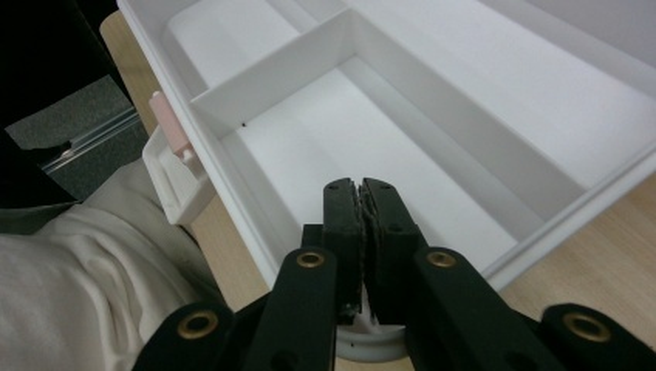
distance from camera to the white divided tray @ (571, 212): 8.2 cm.
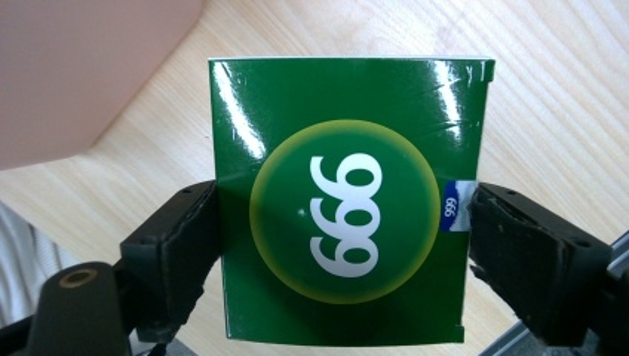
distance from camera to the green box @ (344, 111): 8.4 cm.
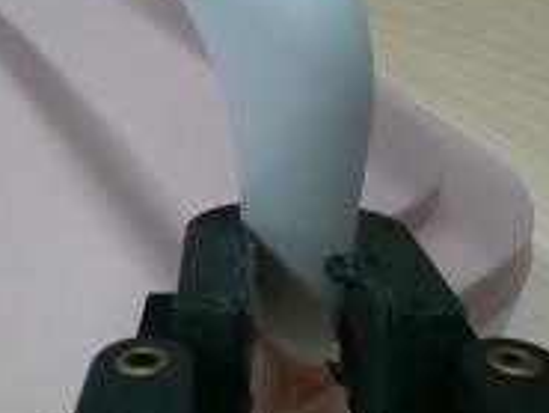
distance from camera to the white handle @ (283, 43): 7.6 cm.
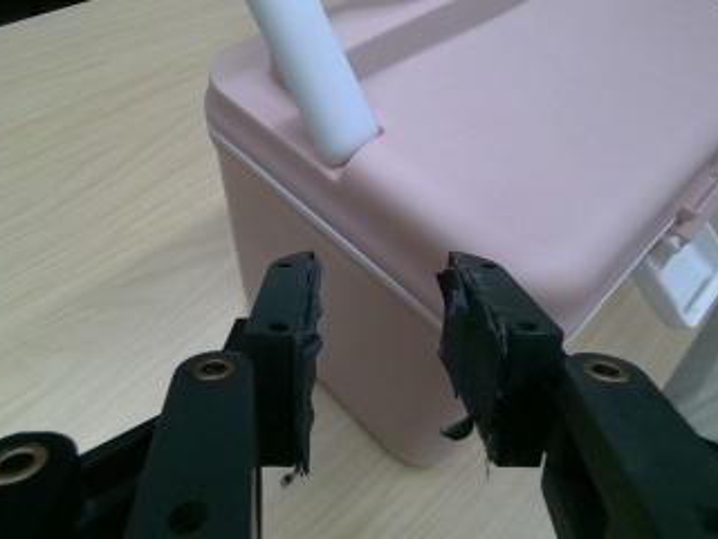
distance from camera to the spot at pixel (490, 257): 11.6 cm.
